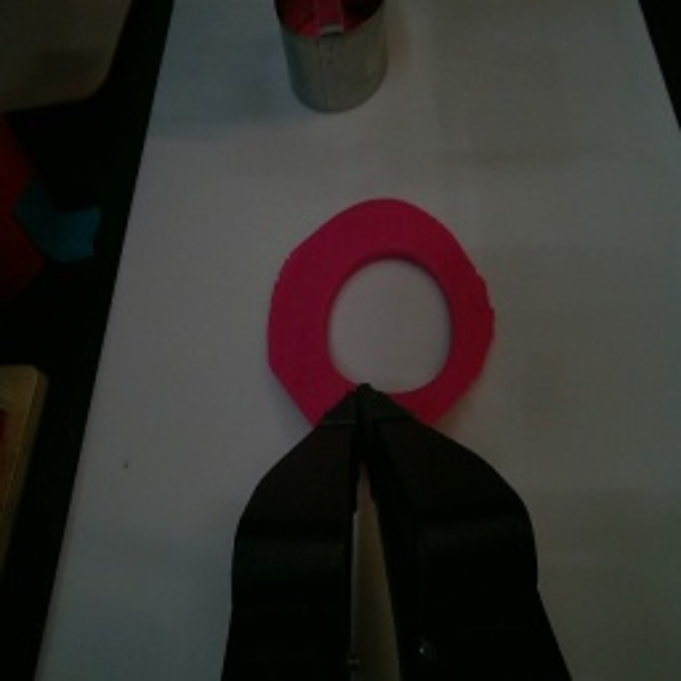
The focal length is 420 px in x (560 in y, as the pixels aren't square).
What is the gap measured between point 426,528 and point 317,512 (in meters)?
0.020

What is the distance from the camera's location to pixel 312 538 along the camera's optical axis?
72 mm

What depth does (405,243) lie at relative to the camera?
18.5cm

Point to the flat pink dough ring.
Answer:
[301, 315]

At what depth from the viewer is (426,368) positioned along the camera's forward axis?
0.170m

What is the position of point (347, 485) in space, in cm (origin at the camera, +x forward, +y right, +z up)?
(8.6, 0.1, -2.2)

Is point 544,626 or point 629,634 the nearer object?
point 544,626

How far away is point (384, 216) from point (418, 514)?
0.134 m

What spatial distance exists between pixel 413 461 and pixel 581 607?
0.093 metres

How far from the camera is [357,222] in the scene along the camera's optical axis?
7.52 inches

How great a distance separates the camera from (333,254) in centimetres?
18.7

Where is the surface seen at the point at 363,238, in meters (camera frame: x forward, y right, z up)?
(0.188, 0.009, 0.037)

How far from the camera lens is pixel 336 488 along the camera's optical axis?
0.275 ft

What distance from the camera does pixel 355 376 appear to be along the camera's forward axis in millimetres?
172

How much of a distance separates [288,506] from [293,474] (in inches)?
0.44

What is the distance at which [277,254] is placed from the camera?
19.5 centimetres

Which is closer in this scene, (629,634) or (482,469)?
(482,469)
